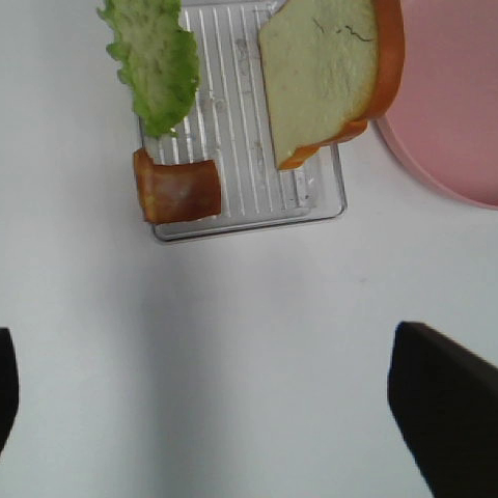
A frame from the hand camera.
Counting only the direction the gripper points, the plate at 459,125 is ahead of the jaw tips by 31 centimetres.
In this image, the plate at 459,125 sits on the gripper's right.
